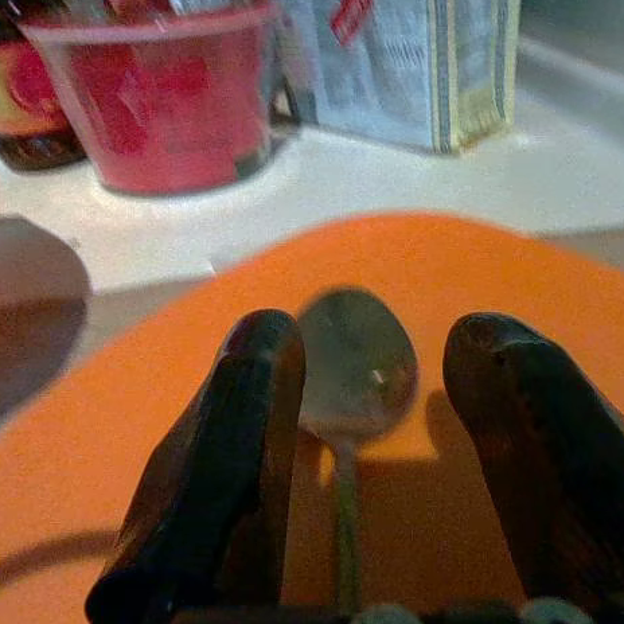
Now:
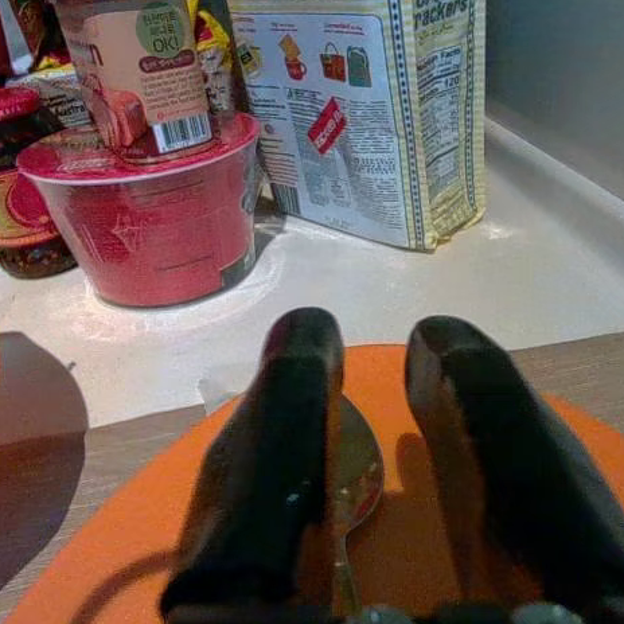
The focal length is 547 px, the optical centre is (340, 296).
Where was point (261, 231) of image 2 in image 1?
[276, 137]
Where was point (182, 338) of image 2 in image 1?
[191, 222]
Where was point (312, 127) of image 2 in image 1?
[335, 14]
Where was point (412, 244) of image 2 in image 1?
[436, 145]
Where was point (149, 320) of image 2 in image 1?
[158, 206]
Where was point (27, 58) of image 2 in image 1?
out of view
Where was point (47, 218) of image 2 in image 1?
[51, 101]
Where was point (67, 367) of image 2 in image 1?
[70, 244]
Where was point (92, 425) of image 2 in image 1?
[94, 290]
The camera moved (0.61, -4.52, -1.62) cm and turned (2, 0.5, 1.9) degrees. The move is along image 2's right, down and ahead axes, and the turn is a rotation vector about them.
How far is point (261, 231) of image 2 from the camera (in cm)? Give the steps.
Match in image 1: (276, 137)
Lens distortion: small
Without the rotation = (276, 137) rotated by (-2, -0.5, -1.9) degrees = (267, 160)
Parallax in y = 160 - 231 = -71 px
Pixels from centre = 160 - 296 = -136 px
Depth = (focal length * move down - pixels from centre * move ahead) / parallax = (547 * (-4.52) - (-136) * (-1.62)) / (-71) = (-2472.44 - 220.32) / (-71) = -2692.76 / (-71) = 37.9 cm
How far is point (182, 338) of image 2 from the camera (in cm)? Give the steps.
Match in image 1: (191, 222)
Lens distortion: small
Without the rotation = (191, 222) rotated by (-2, -0.5, -1.9) degrees = (184, 246)
Parallax in y = 246 - 338 = -92 px
Pixels from centre = 246 - 296 = -50 px
Depth = (focal length * move down - pixels from centre * move ahead) / parallax = (547 * (-4.52) - (-50) * (-1.62)) / (-92) = (-2472.44 - 81) / (-92) = -2553.44 / (-92) = 27.8 cm
